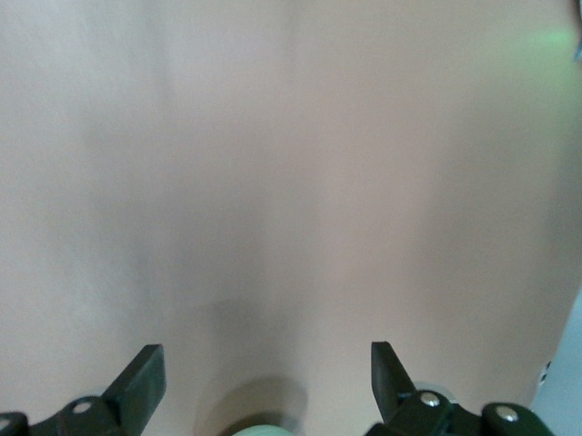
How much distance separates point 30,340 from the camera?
0.279 metres

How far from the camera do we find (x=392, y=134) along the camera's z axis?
352 millimetres

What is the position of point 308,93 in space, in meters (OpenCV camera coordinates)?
(0.013, -0.109, 0.302)

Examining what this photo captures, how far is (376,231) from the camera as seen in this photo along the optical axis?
386mm

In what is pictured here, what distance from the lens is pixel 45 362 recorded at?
11.42 inches

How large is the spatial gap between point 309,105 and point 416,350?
36.7cm

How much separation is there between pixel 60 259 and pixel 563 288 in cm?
72.8

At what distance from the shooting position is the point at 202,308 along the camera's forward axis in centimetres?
33.2

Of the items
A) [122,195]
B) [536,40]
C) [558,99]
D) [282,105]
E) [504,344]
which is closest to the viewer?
[122,195]

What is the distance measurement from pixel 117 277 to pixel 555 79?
0.524 meters

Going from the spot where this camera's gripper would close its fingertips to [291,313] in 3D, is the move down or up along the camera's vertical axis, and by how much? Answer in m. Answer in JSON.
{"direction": "down", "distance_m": 0.042}

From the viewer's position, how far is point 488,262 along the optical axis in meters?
0.484

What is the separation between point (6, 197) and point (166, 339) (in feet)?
0.570

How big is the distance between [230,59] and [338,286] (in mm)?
252

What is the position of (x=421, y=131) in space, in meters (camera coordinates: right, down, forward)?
(0.133, -0.092, 0.364)

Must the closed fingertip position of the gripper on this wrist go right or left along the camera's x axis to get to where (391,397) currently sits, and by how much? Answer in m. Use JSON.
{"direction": "right", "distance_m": 0.044}

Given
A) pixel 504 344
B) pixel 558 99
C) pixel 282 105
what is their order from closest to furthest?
pixel 282 105
pixel 558 99
pixel 504 344

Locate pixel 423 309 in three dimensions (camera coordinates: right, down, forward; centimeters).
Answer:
(17.1, 11.8, 46.2)

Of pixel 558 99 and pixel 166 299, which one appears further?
pixel 558 99

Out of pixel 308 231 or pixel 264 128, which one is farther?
pixel 308 231

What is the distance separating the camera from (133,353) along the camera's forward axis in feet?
1.048

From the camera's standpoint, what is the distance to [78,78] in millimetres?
234

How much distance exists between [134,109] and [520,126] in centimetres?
42.7

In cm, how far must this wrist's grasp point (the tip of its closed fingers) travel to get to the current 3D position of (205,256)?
16.8

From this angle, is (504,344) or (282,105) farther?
(504,344)

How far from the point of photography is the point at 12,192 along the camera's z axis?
0.241 meters

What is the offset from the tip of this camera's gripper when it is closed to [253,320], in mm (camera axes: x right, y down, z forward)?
(-30, 44, 197)
